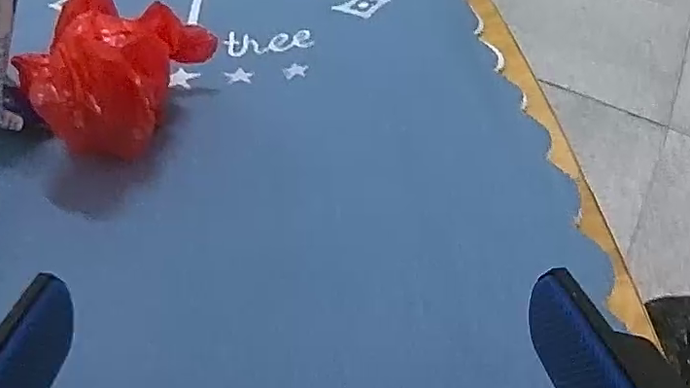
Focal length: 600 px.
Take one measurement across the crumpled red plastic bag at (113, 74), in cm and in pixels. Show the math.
Physical span ≈ 5.5 cm
Endpoints: (53, 33), (166, 110)
Span in pixels = √((166 - 53)² + (110 - 33)²) = 137 px
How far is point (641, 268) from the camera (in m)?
0.73
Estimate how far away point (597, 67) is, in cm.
110.1
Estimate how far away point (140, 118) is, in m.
0.23
